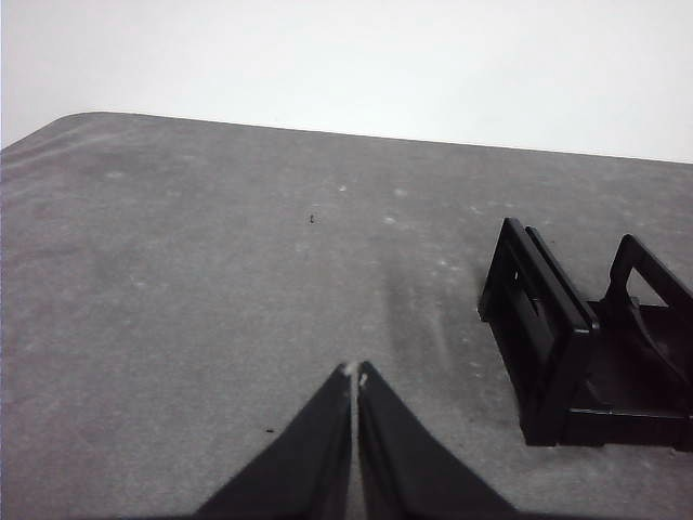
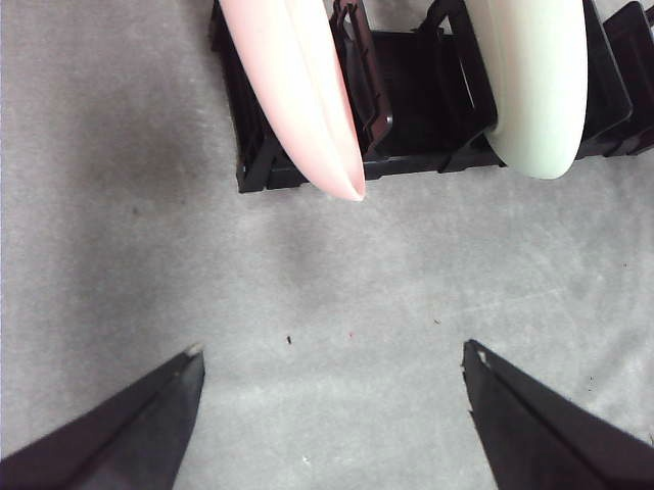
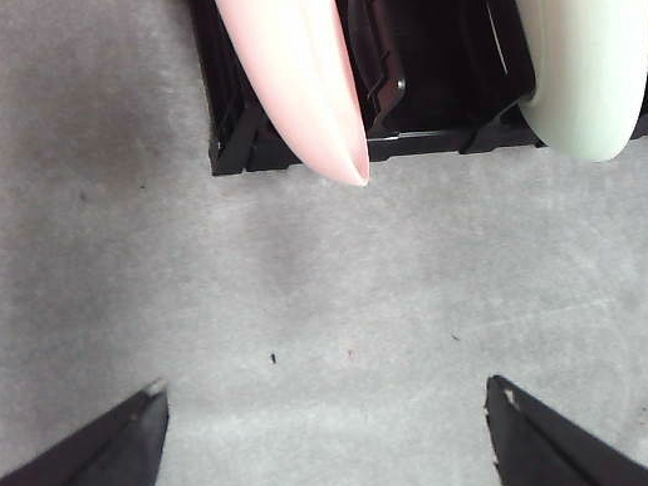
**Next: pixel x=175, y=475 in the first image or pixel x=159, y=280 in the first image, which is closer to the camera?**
Pixel x=175, y=475 in the first image

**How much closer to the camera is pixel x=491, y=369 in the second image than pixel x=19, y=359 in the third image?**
0.152 m

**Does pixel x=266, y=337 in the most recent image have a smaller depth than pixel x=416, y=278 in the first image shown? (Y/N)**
Y

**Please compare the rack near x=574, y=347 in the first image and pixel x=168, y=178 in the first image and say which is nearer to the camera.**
The rack near x=574, y=347 in the first image

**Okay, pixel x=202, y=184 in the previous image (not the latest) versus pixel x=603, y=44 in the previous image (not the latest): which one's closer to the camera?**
Pixel x=202, y=184 in the previous image (not the latest)

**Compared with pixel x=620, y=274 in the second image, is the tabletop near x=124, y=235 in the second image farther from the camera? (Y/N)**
N

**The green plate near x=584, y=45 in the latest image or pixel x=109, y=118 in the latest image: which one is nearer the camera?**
The green plate near x=584, y=45 in the latest image

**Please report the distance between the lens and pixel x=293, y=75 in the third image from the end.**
Roughly 0.659 m

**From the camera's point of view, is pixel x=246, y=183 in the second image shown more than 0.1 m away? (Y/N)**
Y

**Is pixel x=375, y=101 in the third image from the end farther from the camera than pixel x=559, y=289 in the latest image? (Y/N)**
Y

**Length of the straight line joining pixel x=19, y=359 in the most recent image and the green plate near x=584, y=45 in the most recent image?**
Roughly 0.276 m

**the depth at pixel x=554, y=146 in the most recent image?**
Roughly 0.314 m

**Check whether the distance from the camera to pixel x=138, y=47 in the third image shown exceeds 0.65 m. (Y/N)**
N

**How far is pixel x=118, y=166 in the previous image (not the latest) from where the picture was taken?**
Roughly 0.286 m

